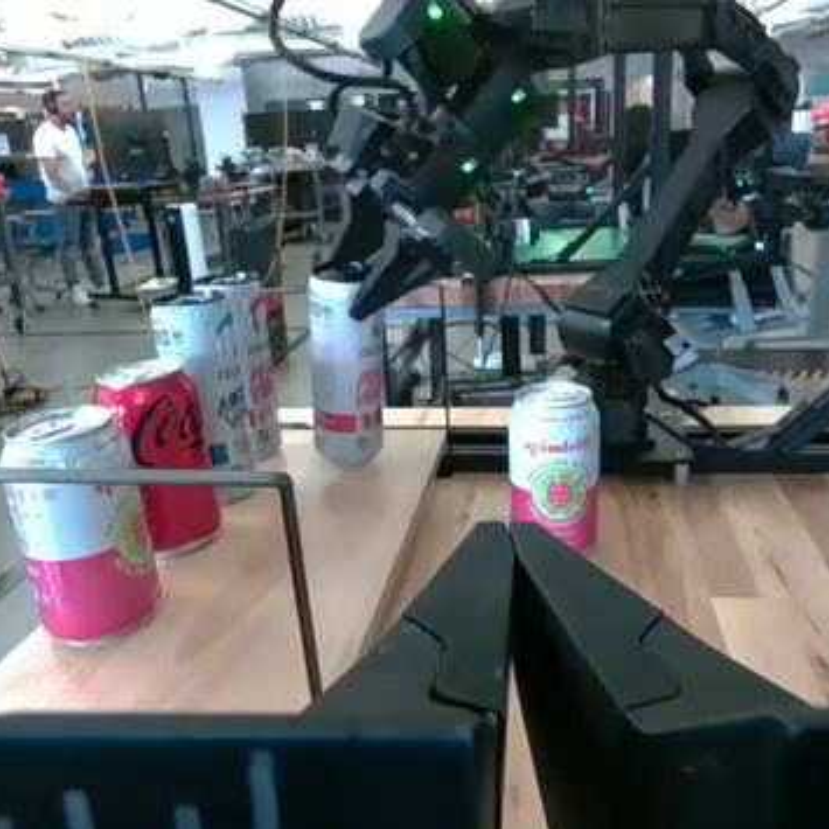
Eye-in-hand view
(1) If the picture were mirrored vertically, on which side of the tall white can at (346, 339) would the pink aluminium can at (554, 416) show up, right or left?
Solution: Right
(2) If the two objects switched spots, which would shift right in the camera's view, the tall white can at (346, 339) or the pink aluminium can at (554, 416)?
Solution: The tall white can
